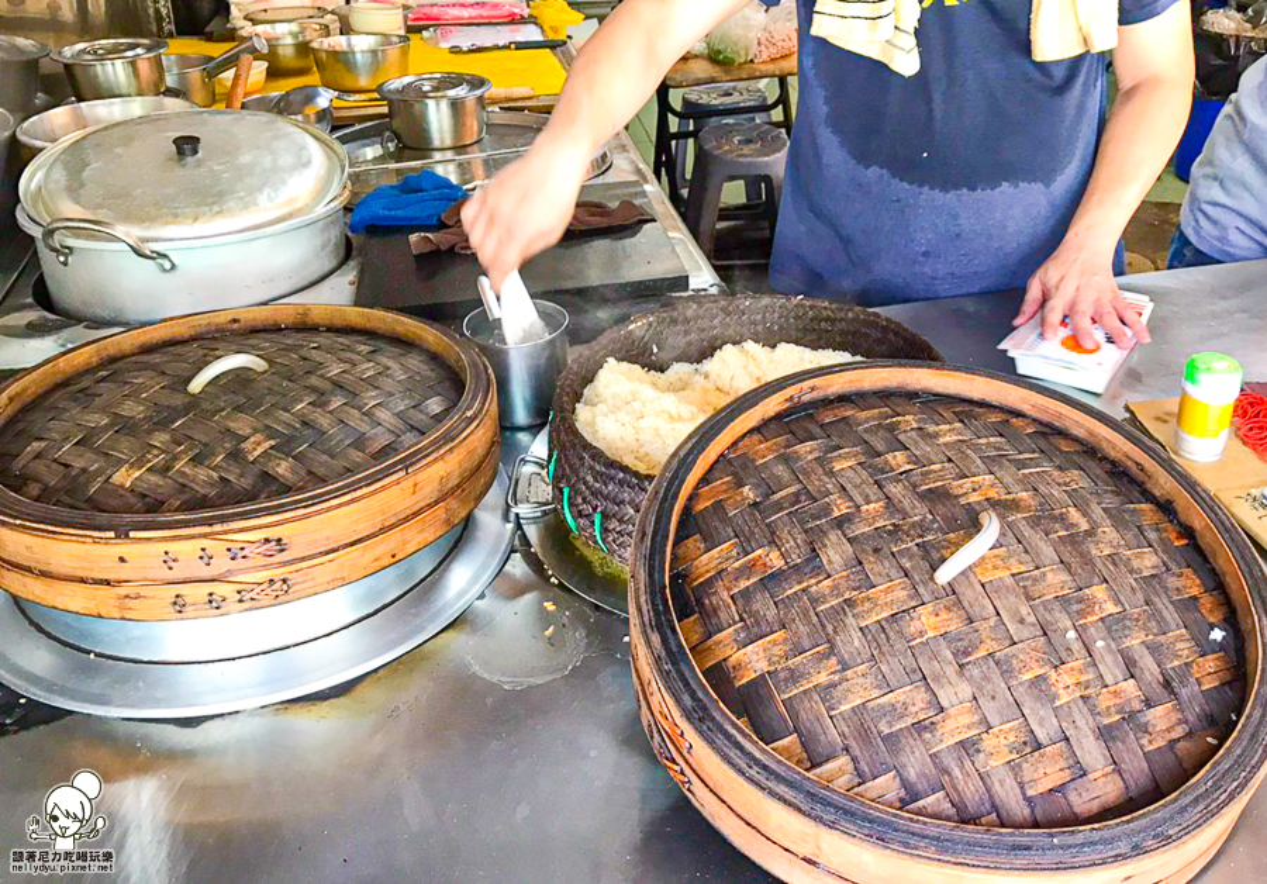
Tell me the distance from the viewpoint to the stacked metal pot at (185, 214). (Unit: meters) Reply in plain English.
1.36 m, roughly.

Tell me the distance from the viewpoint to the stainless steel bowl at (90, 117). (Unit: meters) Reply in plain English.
1.74 m, roughly.

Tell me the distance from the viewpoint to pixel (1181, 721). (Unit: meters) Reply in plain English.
0.82 m, roughly.

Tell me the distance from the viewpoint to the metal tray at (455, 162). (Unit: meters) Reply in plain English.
1.91 m, roughly.

